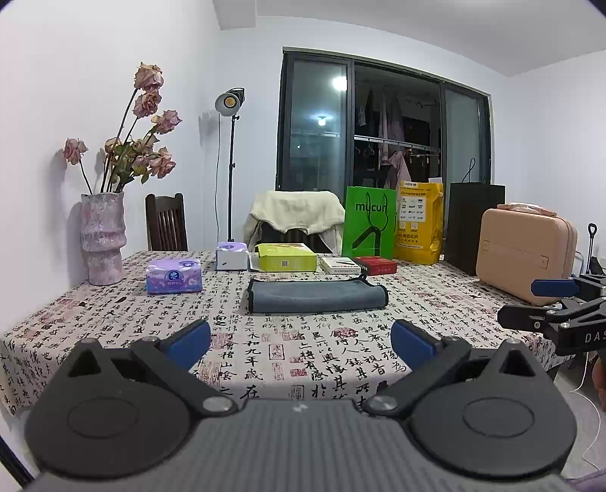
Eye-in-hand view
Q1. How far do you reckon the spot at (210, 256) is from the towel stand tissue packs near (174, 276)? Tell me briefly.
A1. Just about 16.1 inches.

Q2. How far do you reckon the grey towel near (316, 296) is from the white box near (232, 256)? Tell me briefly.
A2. Looks like 13.6 inches.

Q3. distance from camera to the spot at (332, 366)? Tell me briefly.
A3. About 14.7 inches.

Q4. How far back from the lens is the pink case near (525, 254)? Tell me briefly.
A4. It's about 22.4 inches away.

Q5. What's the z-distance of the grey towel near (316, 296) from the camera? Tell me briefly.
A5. Estimated at 22.8 inches.

